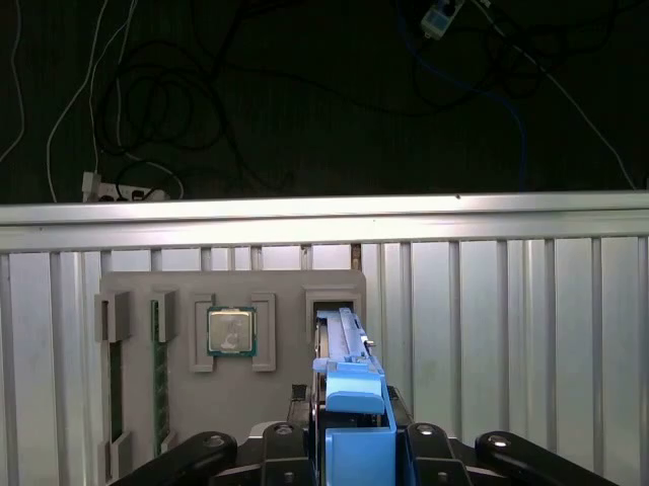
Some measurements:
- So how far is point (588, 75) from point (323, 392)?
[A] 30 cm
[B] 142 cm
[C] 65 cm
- B
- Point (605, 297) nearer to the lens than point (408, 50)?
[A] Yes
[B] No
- A
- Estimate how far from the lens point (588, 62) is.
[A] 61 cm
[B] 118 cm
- B
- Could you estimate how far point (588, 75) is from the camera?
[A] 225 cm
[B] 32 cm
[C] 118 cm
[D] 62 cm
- C
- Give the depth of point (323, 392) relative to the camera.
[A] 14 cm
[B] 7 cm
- A
